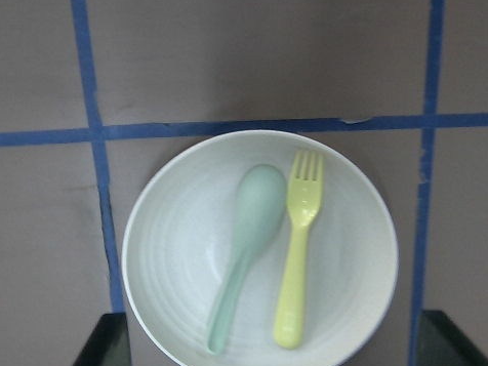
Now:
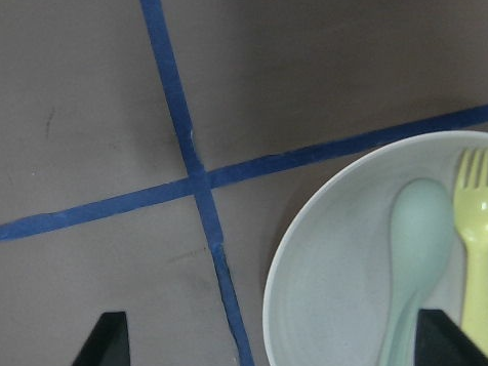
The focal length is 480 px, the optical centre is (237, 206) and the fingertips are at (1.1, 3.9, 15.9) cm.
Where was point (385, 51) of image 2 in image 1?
[251, 61]
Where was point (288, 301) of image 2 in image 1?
[151, 241]
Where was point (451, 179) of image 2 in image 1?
[288, 170]
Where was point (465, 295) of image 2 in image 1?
[286, 261]
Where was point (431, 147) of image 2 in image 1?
[273, 141]
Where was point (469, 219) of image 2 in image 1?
[296, 203]
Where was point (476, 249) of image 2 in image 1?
[298, 227]
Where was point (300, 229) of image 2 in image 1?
[163, 185]
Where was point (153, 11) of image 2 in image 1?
out of view
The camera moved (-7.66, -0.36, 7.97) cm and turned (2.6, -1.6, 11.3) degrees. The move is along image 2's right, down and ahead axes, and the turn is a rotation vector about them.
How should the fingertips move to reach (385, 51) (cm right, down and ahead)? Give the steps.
Match in image 1: (251, 61)
Lens distortion: small
With the camera's turn undone = (251, 61) rotated by (-2.6, 1.6, -11.3) degrees = (238, 83)
Parallax in x = 238 - 385 = -147 px
Pixels from centre = 238 - 237 = 1 px
Depth = (focal length × move right - pixels from centre × move ahead) / parallax = (480 × (-7.66) - 1 × 7.97) / (-147) = (-3676.8 - 7.97) / (-147) = -3684.77 / (-147) = 25.1 cm
Right of the camera = (x - centre x) × depth / focal length = (385 - 237) × 25.1 / 480 = 7.7 cm
Down from the camera = (y - centre y) × depth / focal length = (51 - 206) × 25.1 / 480 = -8.1 cm
From the fingertips = (right, down, depth) - fingertips = (7.7, -8.1, 25.1) - (1.1, 3.9, 15.9) = (6.6, -12.0, 9.2) cm
Would closing now pinch that exact spot? no
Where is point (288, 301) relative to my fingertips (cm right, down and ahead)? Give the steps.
Match in image 1: (151, 241)
Lens distortion: small
With the camera's turn undone = (151, 241) rotated by (-2.6, 1.6, -11.3) degrees = (175, 278)
Parallax in x = 175 - 288 = -113 px
Pixels from centre = 175 - 237 = -62 px
Depth = (focal length × move right - pixels from centre × move ahead) / parallax = (480 × (-7.66) - (-62) × 7.97) / (-113) = (-3676.8 - (-494.14)) / (-113) = -3182.66 / (-113) = 28.2 cm
Right of the camera = (x - centre x) × depth / focal length = (288 - 237) × 28.2 / 480 = 3.0 cm
Down from the camera = (y - centre y) × depth / focal length = (301 - 206) × 28.2 / 480 = 5.6 cm
From the fingertips = (right, down, depth) - fingertips = (3.0, 5.6, 28.2) - (1.1, 3.9, 15.9) = (1.9, 1.7, 12.3) cm
Would closing now pinch that exact spot? no
